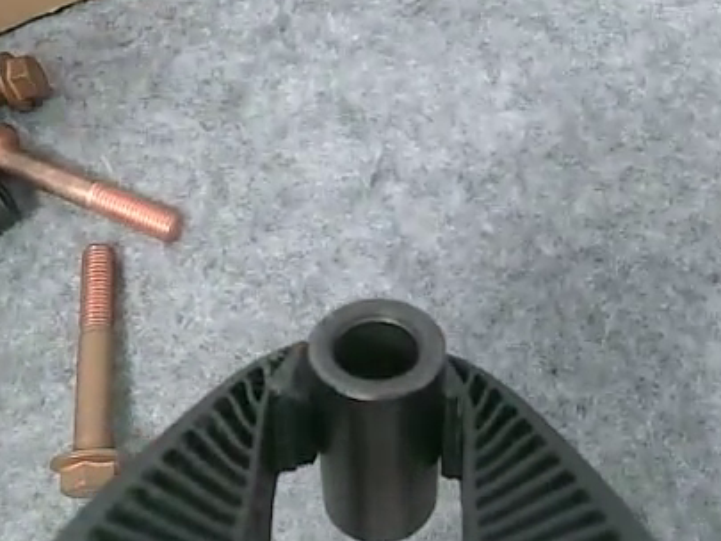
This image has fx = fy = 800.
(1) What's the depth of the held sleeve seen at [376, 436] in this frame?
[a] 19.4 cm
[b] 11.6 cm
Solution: b
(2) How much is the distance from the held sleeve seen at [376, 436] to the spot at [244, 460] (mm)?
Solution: 20 mm
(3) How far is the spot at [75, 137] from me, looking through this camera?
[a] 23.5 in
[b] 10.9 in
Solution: b
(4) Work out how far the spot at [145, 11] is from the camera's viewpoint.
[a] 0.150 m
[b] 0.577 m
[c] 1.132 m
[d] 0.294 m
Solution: d
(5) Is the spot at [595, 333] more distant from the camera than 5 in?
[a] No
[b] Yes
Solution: b
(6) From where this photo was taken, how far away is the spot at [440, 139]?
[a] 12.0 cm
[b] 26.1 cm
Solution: b
